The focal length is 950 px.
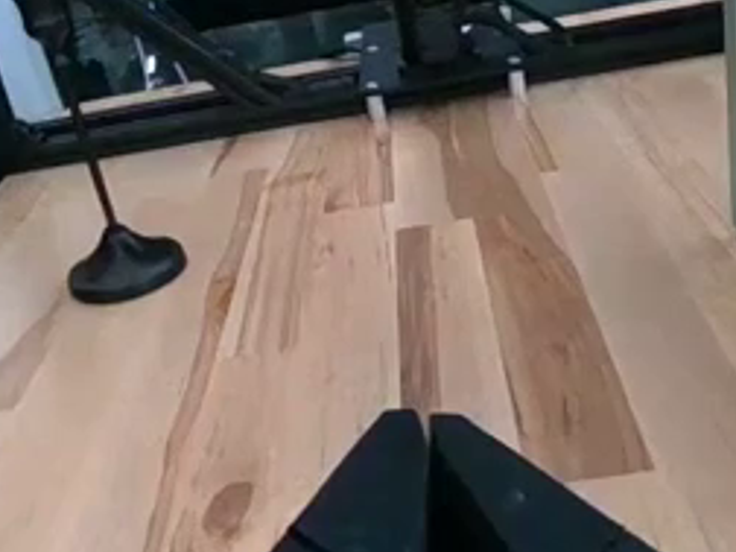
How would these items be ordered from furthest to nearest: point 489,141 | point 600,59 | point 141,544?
1. point 600,59
2. point 489,141
3. point 141,544

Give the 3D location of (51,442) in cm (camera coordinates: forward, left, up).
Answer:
(42.0, 14.2, -7.4)

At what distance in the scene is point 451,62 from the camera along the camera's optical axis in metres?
0.752

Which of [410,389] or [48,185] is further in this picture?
[48,185]

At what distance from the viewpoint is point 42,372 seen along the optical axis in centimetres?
47.9

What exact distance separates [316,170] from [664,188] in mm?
241

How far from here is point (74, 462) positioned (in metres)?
0.402

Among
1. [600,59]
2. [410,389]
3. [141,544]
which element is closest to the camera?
[141,544]

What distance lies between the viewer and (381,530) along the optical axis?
7.4 centimetres

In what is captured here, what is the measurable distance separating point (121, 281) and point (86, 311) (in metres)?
0.026

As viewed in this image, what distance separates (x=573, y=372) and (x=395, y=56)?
455 millimetres

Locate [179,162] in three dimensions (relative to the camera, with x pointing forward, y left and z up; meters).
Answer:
(0.732, 0.146, 0.088)

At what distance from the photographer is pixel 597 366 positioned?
0.398 meters

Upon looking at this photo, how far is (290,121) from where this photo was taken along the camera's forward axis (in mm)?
768

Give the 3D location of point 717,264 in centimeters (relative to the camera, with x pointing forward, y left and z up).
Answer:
(45.3, -16.5, 0.5)

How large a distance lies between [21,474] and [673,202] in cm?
35.7

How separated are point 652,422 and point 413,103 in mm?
441

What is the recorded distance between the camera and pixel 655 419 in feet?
1.182

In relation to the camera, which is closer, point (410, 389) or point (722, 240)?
point (410, 389)

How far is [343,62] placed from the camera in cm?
83.4

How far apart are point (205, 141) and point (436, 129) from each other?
0.195 m

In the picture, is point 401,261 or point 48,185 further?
point 48,185

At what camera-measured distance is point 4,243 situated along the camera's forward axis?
2.140 feet
